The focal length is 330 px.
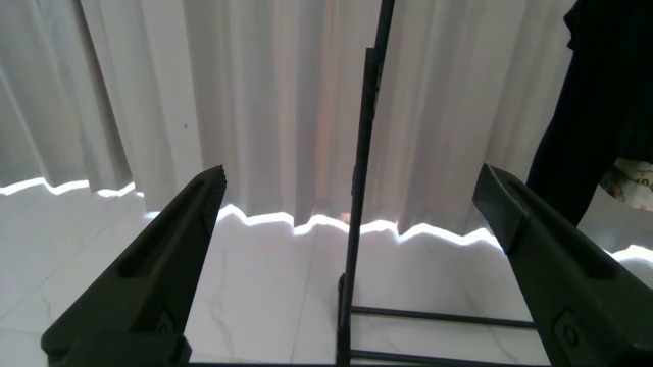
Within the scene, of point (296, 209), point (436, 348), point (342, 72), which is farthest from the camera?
point (296, 209)

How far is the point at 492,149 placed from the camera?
1.150 m

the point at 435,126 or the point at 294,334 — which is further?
the point at 435,126

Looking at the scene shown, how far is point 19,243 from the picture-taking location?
3.470ft

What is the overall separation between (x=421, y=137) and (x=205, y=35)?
0.782 meters

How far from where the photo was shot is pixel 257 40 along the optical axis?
3.359 feet

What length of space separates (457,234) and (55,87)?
5.190 feet

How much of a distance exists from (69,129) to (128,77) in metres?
0.379

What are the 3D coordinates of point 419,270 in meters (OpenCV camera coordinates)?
(0.320, 0.285, 1.112)

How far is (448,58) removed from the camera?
1018 millimetres

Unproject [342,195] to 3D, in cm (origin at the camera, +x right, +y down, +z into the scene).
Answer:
(7.0, 3.6, 131.0)

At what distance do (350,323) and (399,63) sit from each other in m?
0.803

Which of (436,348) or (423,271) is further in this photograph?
(423,271)

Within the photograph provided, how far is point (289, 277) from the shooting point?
3.437 feet

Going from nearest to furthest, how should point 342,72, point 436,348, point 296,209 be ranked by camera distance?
point 436,348
point 342,72
point 296,209

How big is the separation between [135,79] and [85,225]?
54.3cm

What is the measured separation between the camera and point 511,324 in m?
0.948

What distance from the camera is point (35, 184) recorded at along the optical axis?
1.334m

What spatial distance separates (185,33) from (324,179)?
2.245 ft

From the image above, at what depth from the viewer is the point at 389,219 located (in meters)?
1.325

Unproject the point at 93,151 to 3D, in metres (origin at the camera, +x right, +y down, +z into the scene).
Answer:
(-0.900, -0.136, 1.273)

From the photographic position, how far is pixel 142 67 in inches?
42.98
